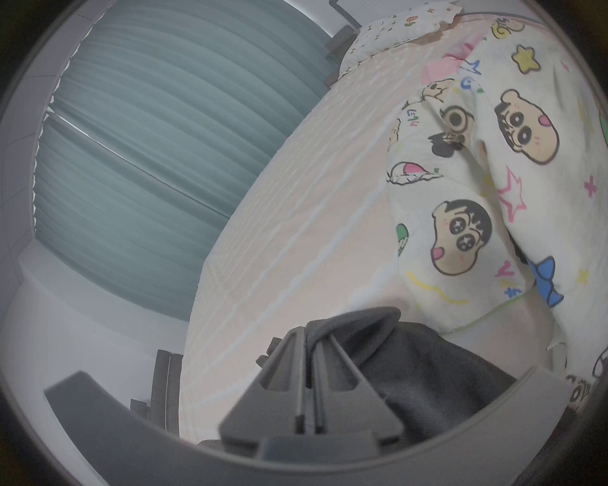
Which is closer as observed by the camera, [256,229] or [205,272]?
[256,229]

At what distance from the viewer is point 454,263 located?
0.240 feet

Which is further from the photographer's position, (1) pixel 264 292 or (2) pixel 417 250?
(1) pixel 264 292

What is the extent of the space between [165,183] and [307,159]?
1.24 meters

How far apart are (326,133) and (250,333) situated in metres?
0.49

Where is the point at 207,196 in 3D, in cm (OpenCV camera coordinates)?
(-76.0, -36.9, 116.1)

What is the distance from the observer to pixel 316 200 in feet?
0.87

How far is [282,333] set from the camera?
187 millimetres

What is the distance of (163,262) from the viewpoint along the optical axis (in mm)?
1304

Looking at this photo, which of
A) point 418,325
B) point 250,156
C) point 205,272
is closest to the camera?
point 418,325

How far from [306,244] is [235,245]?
1.319 ft

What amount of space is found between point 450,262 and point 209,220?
1.49 meters

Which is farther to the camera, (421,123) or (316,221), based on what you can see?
(316,221)

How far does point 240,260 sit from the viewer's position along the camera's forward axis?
43.1 centimetres

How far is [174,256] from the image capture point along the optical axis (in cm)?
131.7

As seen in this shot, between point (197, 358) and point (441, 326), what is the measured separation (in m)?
0.62

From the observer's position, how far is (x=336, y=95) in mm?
544

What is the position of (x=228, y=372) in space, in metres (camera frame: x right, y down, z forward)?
(-0.136, 0.234, 0.233)

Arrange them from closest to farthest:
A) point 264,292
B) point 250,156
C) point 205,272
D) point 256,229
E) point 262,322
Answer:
1. point 262,322
2. point 264,292
3. point 256,229
4. point 205,272
5. point 250,156

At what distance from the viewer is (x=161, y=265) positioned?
4.323ft

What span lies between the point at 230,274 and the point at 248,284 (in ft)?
0.54

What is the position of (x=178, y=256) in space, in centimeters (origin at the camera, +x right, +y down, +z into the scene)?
(-119.0, 12.3, 133.2)

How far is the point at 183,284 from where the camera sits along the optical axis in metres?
1.51
